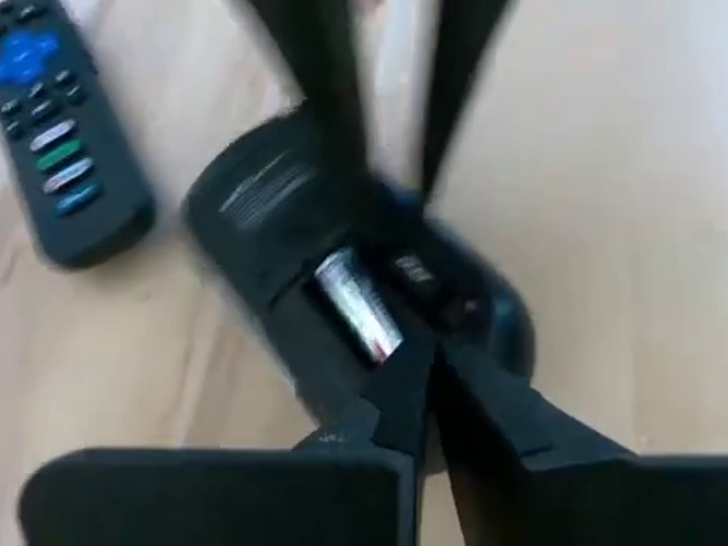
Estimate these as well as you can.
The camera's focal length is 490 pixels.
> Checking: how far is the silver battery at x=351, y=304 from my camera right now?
I'd estimate 12.1 cm.
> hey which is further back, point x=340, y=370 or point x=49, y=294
Point x=49, y=294 is further.
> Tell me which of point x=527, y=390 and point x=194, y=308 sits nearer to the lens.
The nearer one is point x=527, y=390.
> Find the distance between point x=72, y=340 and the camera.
It's about 16.4 cm away.
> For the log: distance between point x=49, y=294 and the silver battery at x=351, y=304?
Around 11.8 cm, point to point.
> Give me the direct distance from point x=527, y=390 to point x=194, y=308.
It's about 11.7 cm.
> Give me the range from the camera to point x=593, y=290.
Close to 14.2 cm.
